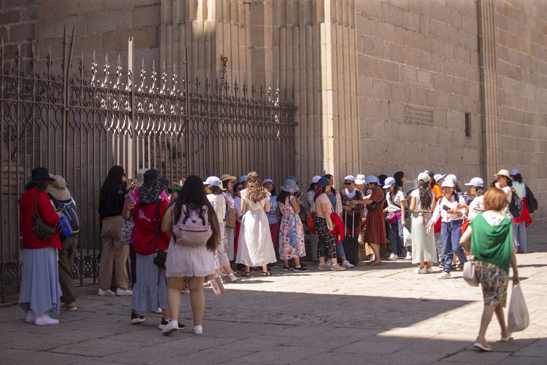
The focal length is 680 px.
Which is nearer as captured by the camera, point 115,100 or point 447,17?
point 115,100

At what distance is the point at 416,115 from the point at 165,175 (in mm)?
6878

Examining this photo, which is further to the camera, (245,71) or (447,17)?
(447,17)

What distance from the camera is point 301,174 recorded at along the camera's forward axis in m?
12.9

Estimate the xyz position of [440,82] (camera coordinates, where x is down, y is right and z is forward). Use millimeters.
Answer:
(-2380, 3996, 16266)

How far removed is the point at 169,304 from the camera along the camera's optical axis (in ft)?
21.7

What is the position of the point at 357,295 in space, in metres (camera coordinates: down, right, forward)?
(1.45, 1.08, 8.73)

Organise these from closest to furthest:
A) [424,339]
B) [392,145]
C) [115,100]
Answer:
[424,339] < [115,100] < [392,145]

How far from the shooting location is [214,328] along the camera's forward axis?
6918 millimetres

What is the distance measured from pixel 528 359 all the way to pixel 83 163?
1072 centimetres

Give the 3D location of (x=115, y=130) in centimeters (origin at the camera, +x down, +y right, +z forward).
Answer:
(-75, -227, 976)

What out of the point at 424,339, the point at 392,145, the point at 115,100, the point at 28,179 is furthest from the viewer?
the point at 392,145

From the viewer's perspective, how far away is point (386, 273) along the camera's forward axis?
1080 cm

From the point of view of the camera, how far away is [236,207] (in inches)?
437

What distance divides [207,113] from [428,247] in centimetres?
417

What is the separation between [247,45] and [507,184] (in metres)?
5.52

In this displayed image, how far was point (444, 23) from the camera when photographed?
651 inches

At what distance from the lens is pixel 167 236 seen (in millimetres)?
6848

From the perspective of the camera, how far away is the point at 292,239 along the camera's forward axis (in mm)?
11164

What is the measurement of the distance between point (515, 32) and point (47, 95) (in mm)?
15223

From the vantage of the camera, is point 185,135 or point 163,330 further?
point 185,135

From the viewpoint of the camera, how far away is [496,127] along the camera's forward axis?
18344 mm

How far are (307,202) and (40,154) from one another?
5037 millimetres
